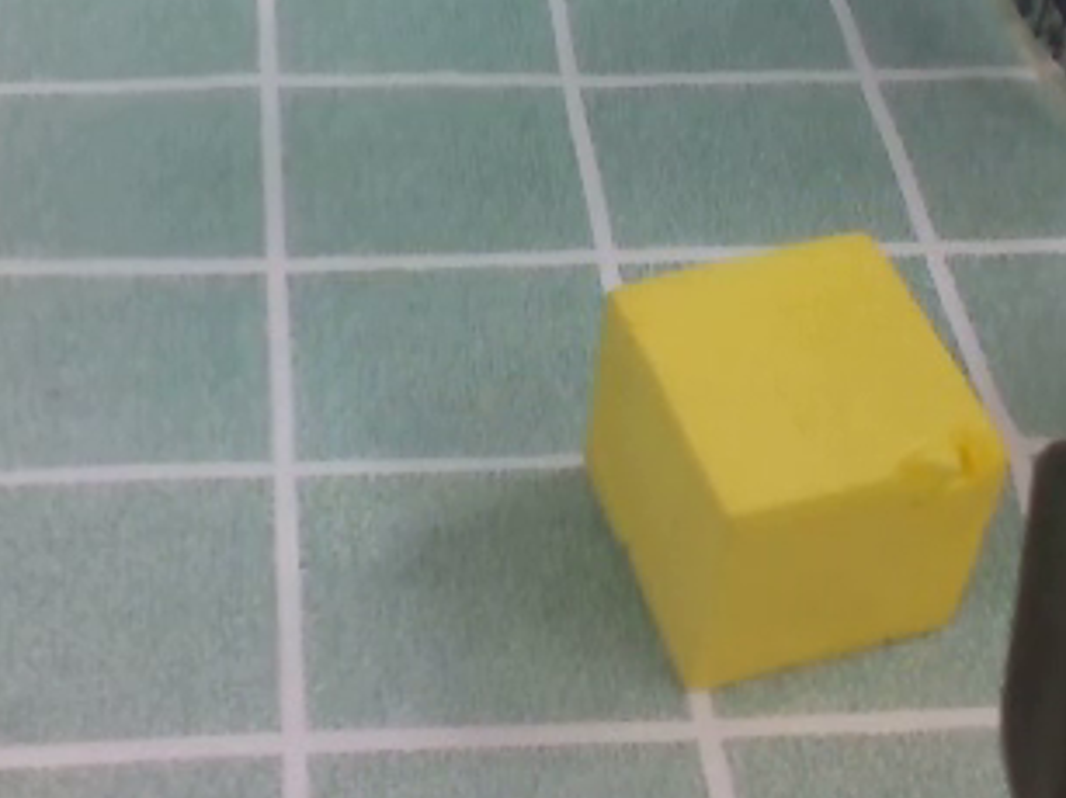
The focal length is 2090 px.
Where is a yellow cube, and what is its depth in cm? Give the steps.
Pixel: (789, 456)
Edges: (745, 256), (847, 653)
Apparent span = √((847 − 745)² + (653 − 256)²) = 410 px
Actual span ≈ 4.8 cm
Distance from the camera = focal length × actual span / apparent span = 2090 × 4.8 / 410 = 24.5 cm
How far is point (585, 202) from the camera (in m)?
0.31
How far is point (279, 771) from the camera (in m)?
0.24
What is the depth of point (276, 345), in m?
0.29
